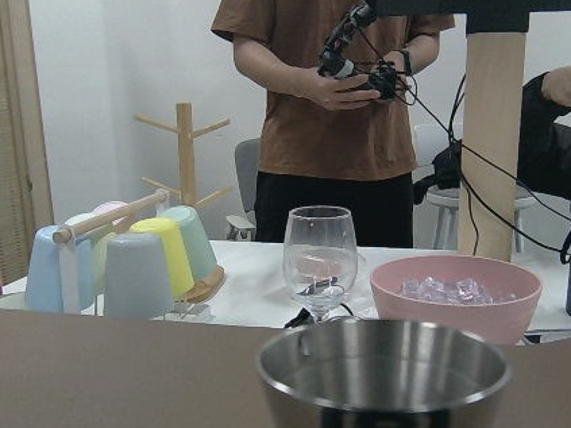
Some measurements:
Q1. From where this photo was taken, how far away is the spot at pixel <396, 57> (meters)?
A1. 1.424 m

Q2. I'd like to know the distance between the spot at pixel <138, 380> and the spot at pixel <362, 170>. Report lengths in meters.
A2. 1.028 m

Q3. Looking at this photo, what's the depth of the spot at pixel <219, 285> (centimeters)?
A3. 101.8 cm

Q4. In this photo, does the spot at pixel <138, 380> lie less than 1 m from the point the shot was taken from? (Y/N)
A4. Y

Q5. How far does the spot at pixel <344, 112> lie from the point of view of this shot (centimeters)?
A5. 140.9 cm

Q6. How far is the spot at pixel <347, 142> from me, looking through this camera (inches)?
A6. 56.1 in

